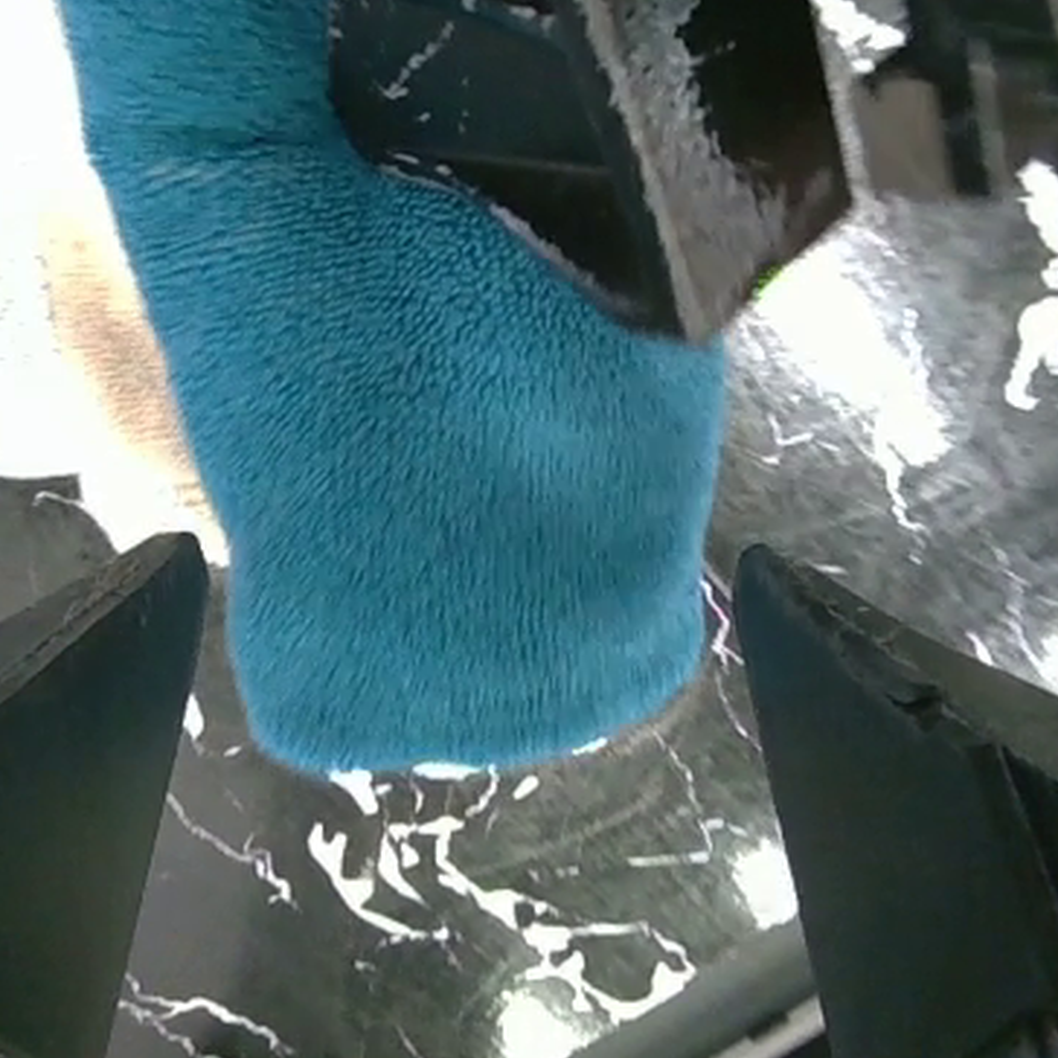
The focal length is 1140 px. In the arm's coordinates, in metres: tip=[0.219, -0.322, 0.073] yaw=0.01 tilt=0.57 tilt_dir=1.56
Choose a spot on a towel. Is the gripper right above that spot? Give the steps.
Towel: pixel (457, 472)
Where the gripper would land: (469, 578)
Gap right in the image ≈ -0.002 m
Gap up in the image ≈ 0.015 m
Image right, in the arm's axes = (cos(yaw), sin(yaw)) = (cos(0.01), sin(0.01)) = (1.000, 0.010)
Image up, in the arm's axes = (-sin(yaw), cos(yaw)) = (-0.010, 1.000)
Move = gap right × image right + gap up × image up = -0.002 × (1.000, 0.010) + 0.015 × (-0.010, 1.000) = (-0.002, 0.015) m
New position = tip + move = (0.219, -0.322) + (-0.002, 0.015) = (0.217, -0.307) m
Length of the move = √((-0.002)² + 0.015²) = 0.015 m
Lined up (within 0.02 m)? 0.015 < 0.02, so yes
